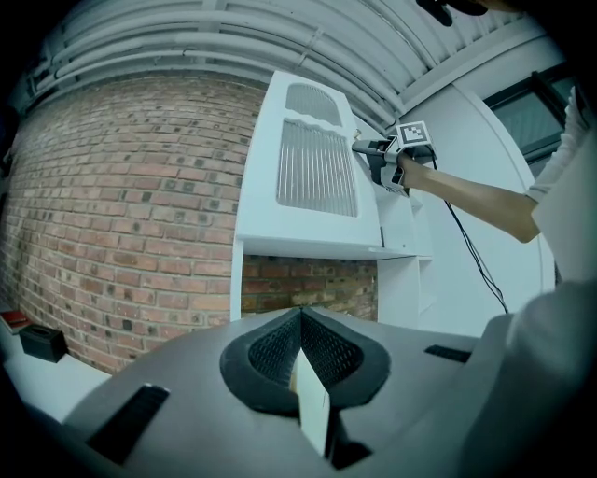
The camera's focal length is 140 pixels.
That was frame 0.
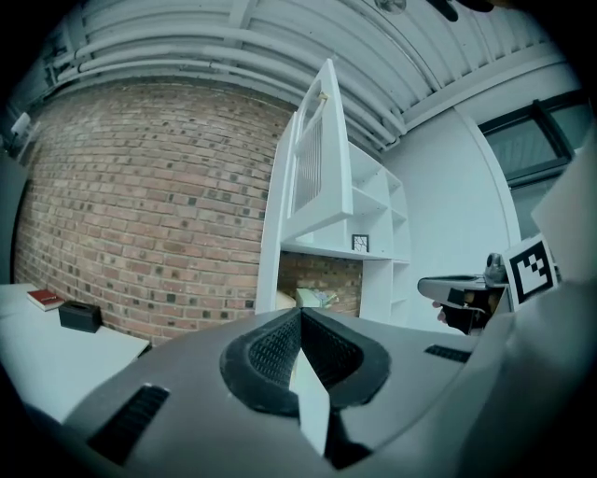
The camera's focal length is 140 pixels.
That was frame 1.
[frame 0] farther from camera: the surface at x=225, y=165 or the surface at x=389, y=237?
The surface at x=389, y=237
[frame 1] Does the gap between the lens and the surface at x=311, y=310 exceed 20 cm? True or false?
False
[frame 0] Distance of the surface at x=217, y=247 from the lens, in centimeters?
Approximately 46 cm
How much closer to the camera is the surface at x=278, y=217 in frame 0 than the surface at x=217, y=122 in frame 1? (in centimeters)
43 cm
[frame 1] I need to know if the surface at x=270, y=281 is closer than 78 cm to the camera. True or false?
True
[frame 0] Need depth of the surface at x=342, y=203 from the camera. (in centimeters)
Approximately 31 cm
